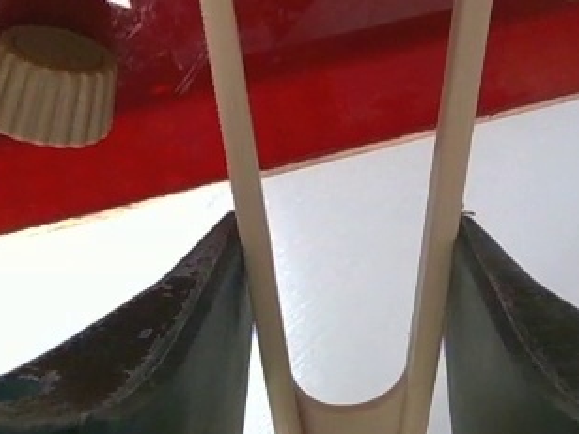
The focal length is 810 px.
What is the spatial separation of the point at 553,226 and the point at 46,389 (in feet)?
0.671

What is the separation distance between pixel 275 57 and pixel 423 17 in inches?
1.33

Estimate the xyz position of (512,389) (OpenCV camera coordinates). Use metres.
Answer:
(0.022, 0.017, 0.080)

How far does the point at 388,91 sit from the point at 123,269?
88mm

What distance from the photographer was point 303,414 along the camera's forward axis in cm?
14.0

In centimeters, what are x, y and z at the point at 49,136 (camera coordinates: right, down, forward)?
(-4.3, -1.5, 15.1)

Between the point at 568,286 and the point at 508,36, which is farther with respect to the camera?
the point at 568,286

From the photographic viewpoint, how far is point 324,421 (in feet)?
0.464

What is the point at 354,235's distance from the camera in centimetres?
23.1

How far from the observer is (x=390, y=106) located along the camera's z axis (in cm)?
17.4

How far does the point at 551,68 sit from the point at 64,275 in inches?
5.18

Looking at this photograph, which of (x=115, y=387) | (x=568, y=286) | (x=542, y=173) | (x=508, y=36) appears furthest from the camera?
(x=568, y=286)

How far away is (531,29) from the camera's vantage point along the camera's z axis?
17.8 cm

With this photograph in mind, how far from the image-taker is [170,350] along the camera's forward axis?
8.7 centimetres

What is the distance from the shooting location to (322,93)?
0.176 metres

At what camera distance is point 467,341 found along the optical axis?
0.358ft

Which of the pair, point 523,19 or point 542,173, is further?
point 542,173

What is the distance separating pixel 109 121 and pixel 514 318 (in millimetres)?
95

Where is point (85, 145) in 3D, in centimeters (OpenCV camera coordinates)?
(-3.8, -1.4, 15.6)

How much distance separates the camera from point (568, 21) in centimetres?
17.7

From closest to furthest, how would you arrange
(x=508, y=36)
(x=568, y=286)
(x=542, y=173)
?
(x=508, y=36) < (x=542, y=173) < (x=568, y=286)

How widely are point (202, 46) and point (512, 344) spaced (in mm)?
104
